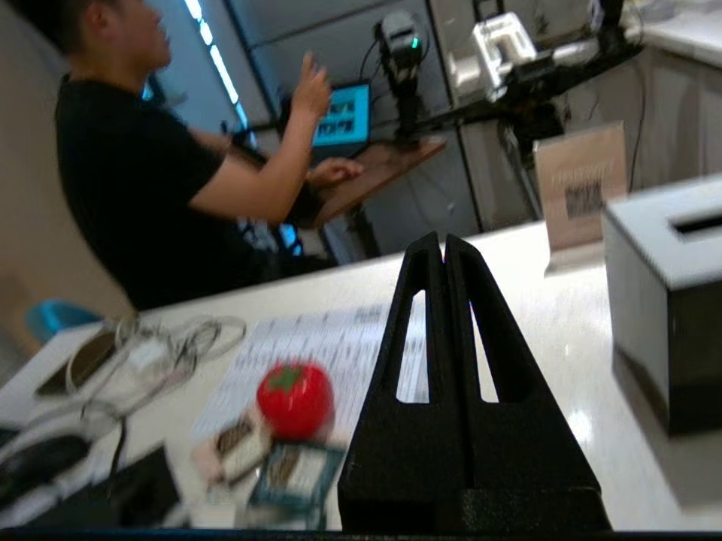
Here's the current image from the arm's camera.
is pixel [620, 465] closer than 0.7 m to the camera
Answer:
yes
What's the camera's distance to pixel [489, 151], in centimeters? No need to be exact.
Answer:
200 cm
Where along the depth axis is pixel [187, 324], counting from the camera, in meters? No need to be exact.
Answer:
0.79 m
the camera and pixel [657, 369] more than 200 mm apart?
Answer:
yes
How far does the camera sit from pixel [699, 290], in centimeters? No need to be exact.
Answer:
31 cm
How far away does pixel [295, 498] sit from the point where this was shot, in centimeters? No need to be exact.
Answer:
42 cm
